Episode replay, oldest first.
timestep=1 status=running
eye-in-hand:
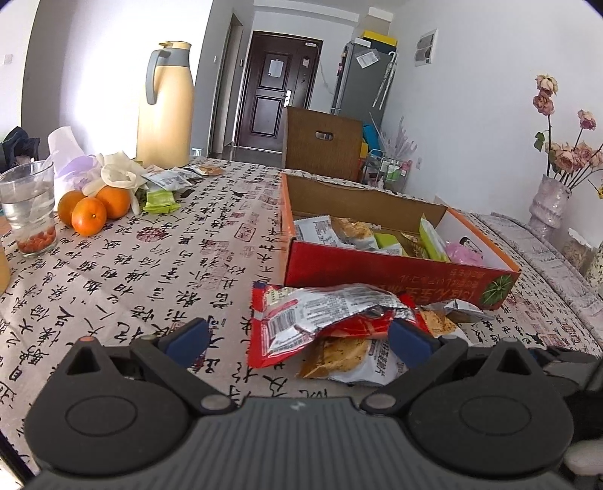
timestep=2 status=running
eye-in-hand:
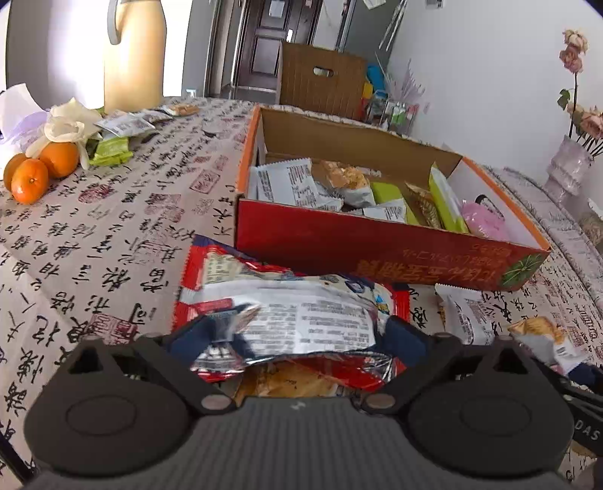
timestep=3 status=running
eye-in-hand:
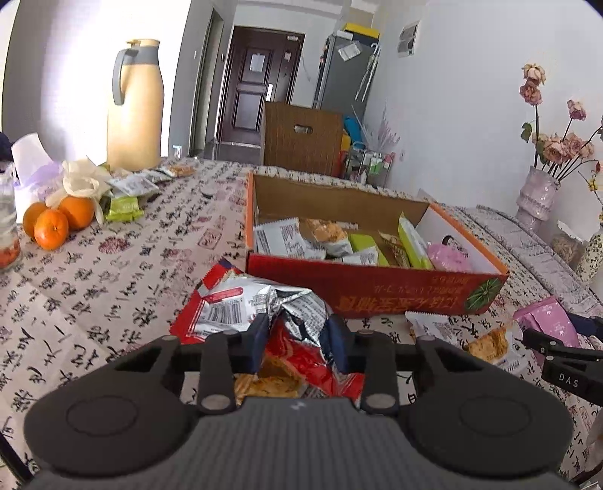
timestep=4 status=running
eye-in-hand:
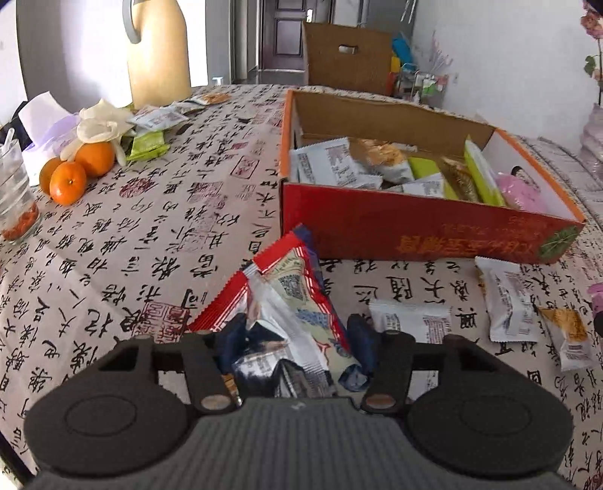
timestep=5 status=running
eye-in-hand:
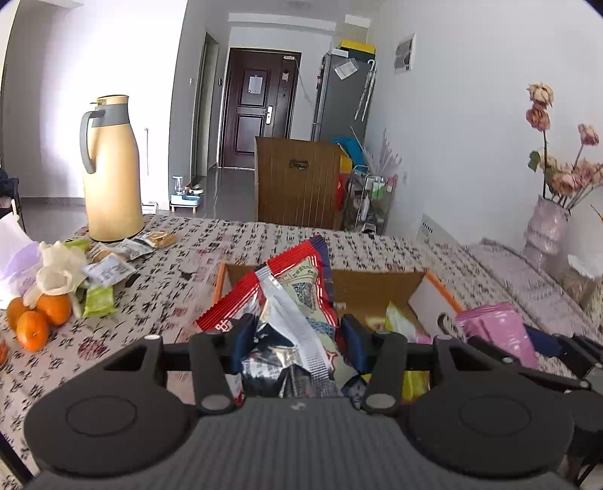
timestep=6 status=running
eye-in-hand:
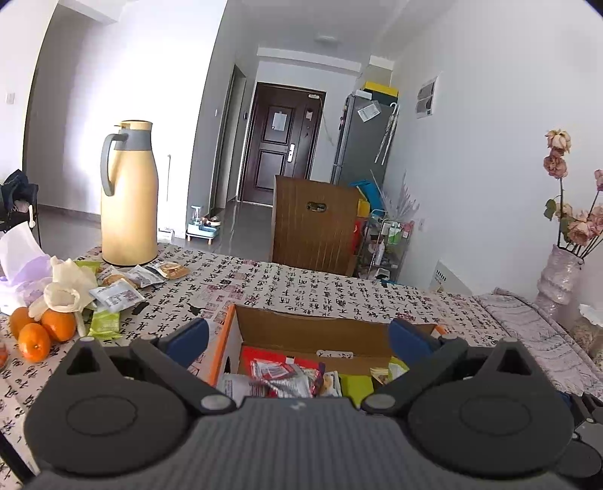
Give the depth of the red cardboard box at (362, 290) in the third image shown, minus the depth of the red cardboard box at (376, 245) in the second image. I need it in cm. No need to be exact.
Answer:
7 cm.
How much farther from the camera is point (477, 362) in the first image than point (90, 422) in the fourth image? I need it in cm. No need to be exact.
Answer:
4 cm.
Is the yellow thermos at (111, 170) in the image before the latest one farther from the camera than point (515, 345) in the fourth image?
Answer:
Yes.
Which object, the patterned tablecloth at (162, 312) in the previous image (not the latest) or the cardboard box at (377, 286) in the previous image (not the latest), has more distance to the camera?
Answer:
The cardboard box.
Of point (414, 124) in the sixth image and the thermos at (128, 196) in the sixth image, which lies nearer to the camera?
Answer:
The thermos at (128, 196) in the sixth image.
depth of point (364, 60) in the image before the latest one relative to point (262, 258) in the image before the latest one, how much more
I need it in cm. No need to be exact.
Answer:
Around 199 cm.
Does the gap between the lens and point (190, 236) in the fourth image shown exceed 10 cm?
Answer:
Yes.
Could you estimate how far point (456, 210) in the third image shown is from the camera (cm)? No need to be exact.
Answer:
Around 79 cm.
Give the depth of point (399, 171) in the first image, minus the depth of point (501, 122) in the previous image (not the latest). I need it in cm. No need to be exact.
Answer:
112 cm.
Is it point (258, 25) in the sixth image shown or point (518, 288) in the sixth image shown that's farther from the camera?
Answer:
Point (258, 25) in the sixth image shown.
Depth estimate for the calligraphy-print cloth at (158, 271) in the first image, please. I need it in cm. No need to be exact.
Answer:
Around 28 cm.
